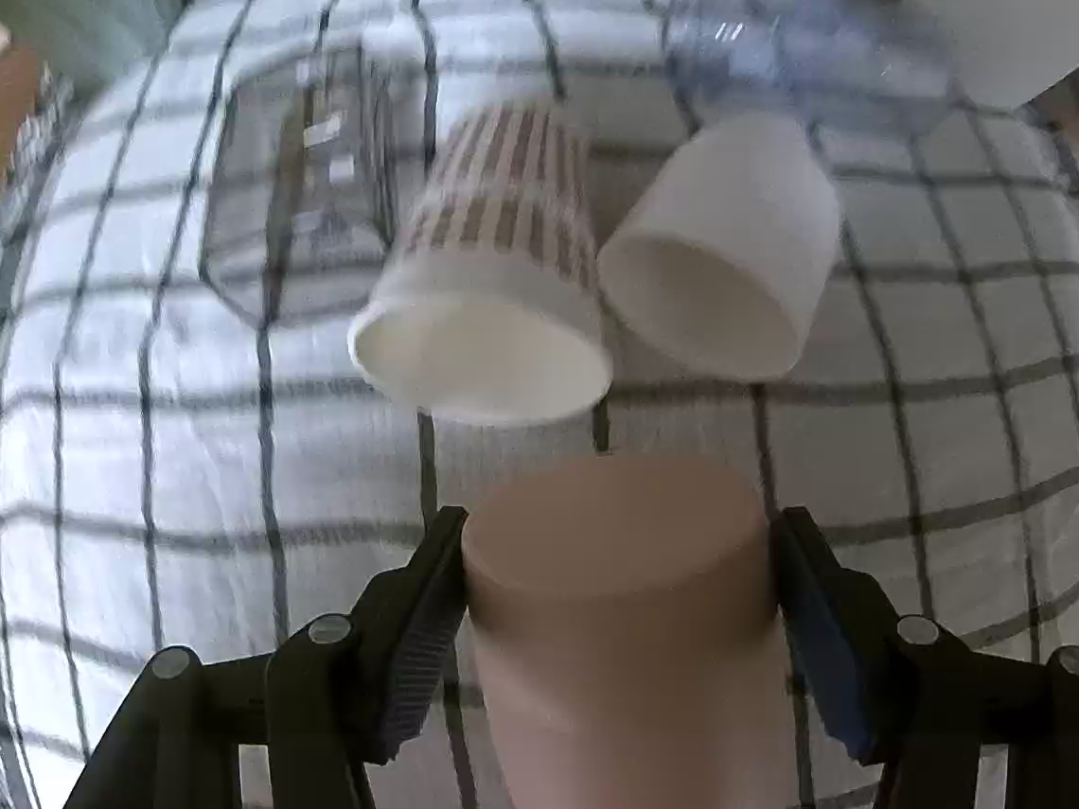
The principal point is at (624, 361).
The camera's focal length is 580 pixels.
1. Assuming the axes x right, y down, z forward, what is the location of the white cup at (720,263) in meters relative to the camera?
(0.026, -0.028, 0.149)
